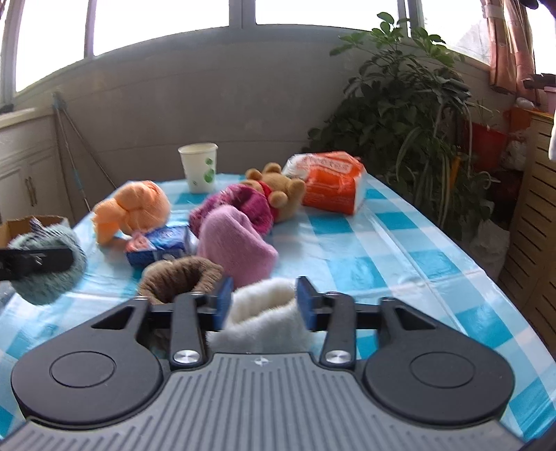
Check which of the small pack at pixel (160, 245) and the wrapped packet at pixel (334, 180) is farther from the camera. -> the wrapped packet
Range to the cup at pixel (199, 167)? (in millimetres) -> 429 mm
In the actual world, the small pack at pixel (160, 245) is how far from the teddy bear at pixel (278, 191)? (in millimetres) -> 149 mm
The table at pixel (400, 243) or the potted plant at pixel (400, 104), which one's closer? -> the table
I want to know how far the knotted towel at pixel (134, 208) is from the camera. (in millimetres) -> 296 mm
